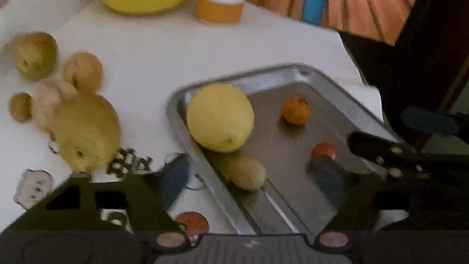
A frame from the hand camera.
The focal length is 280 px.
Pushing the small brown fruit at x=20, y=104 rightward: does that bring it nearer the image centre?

yes

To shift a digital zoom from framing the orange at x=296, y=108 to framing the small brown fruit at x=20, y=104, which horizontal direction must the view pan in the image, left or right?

left

